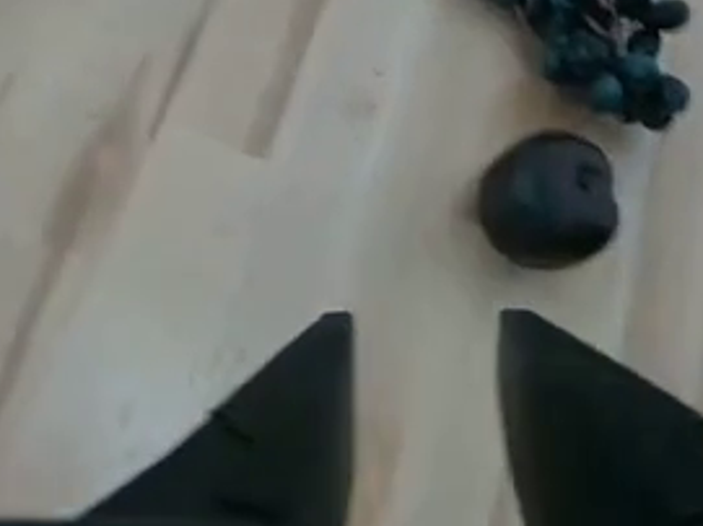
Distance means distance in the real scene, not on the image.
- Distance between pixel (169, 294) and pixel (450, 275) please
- 11.7 centimetres
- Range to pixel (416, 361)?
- 34.0 centimetres
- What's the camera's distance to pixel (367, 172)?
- 35.2 centimetres
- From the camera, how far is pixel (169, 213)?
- 31.7 centimetres
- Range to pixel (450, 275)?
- 35.4 centimetres
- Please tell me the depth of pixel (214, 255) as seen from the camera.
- 31.9 centimetres
